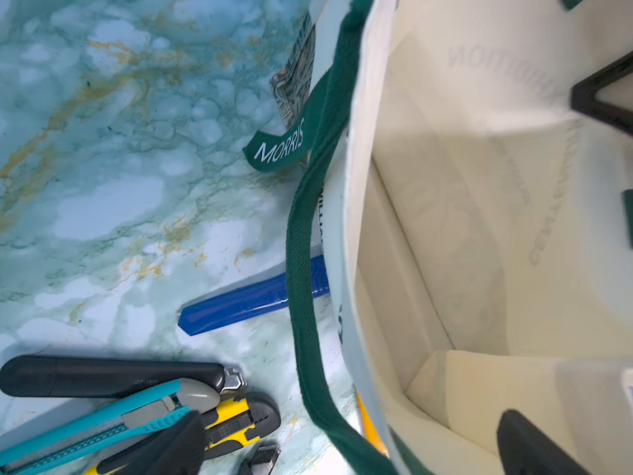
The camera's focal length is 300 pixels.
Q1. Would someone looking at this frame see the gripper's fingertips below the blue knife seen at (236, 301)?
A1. yes

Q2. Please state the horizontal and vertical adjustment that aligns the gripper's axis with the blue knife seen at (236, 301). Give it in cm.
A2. 9.7 centimetres to the left, 6.8 centimetres down

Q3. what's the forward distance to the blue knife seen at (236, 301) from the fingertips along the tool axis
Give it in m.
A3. 0.161 metres

